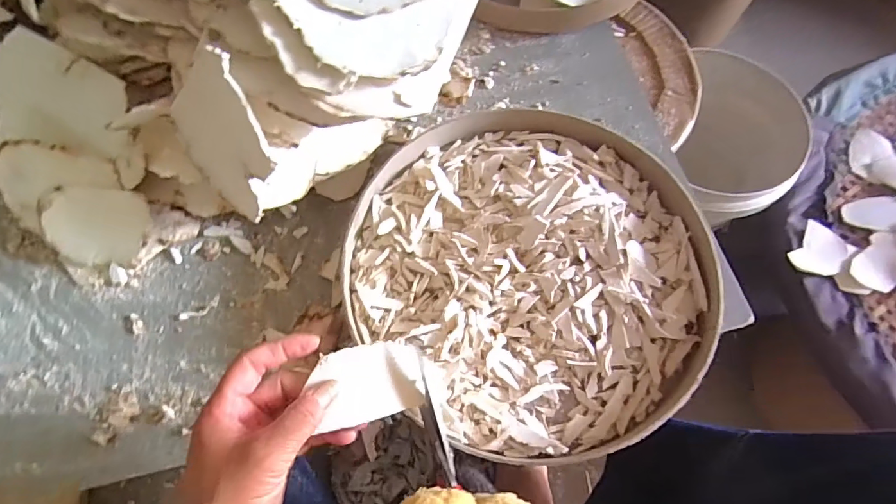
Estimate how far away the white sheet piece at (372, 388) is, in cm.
29.2
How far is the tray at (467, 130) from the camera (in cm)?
39.2
